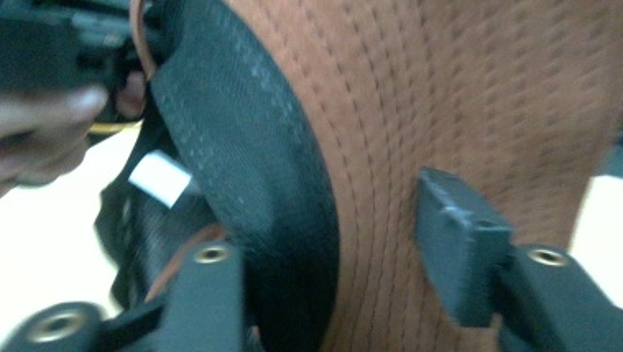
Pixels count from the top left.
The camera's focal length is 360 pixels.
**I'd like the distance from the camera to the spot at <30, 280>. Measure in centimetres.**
40.6 cm

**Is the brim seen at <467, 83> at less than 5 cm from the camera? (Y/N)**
N

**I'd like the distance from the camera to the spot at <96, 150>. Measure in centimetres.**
63.8 cm

